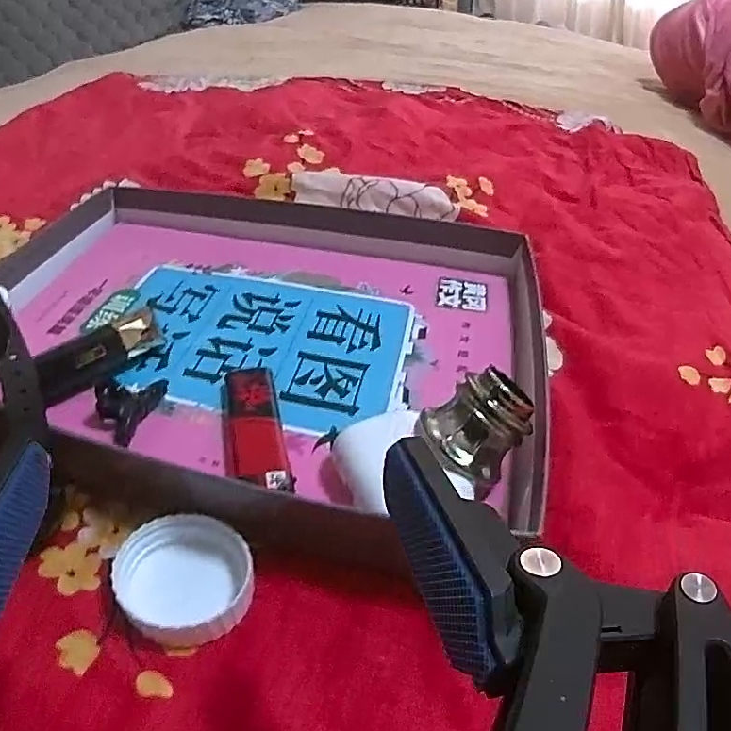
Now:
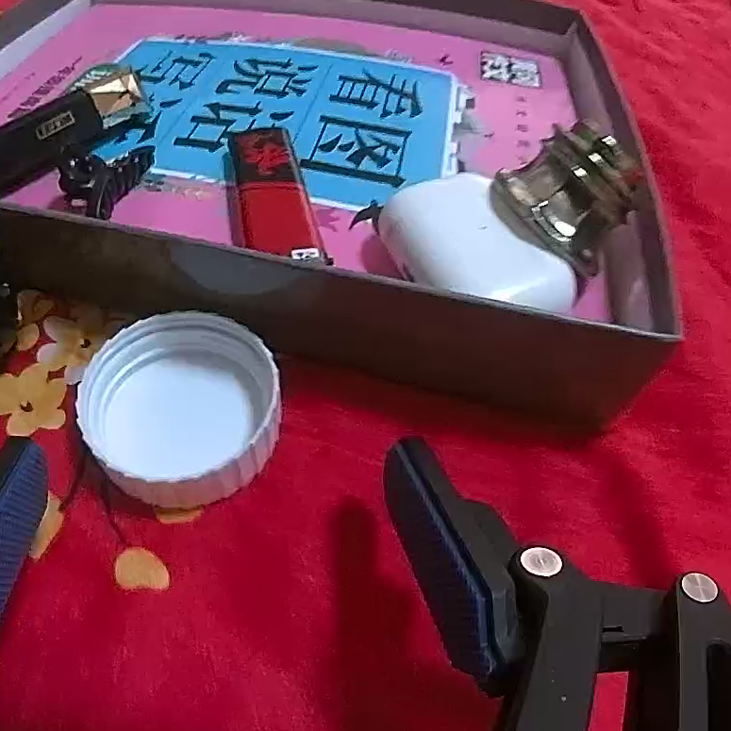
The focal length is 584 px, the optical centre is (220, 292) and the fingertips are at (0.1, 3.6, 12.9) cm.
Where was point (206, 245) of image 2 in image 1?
[204, 474]
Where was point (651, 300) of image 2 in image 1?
[532, 503]
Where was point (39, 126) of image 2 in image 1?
[77, 357]
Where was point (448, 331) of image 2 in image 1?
[371, 534]
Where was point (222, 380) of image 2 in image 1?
[212, 560]
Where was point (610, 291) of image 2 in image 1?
[511, 492]
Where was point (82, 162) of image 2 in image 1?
[113, 391]
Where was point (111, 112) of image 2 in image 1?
[134, 346]
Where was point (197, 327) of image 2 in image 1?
[196, 524]
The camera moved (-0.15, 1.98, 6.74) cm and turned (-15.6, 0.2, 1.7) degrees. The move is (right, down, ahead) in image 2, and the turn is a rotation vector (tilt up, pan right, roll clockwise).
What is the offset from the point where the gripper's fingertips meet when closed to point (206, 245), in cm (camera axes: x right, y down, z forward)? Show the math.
Same point in image 1: (204, 474)
Lens distortion: too large to triangulate
Depth by eye ≈ 13.6 cm
Right of the camera = (x - centre x) · depth / focal length = (206 - 220) · 13.6 / 584 = -0.3 cm
Down from the camera = (y - centre y) · depth / focal length = (245 - 292) · 13.6 / 584 = -1.1 cm
Offset = (right, down, depth) - fingertips = (-0.3, -1.1, 13.6) - (0.1, 3.6, 12.9) = (-0.4, -4.7, 0.7) cm
If I closed now, would that point be between the fingertips? no
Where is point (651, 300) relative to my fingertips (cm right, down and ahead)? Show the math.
Same point in image 1: (532, 503)
Lens distortion: too large to triangulate
Depth by eye ≈ 12.3 cm
Right of the camera ≈ 11.3 cm
Down from the camera ≈ 0.2 cm
Offset = (right, down, depth) - fingertips = (11.3, 0.2, 12.3) - (0.1, 3.6, 12.9) = (11.2, -3.4, -0.6) cm
If I closed now, would that point be between the fingertips? no
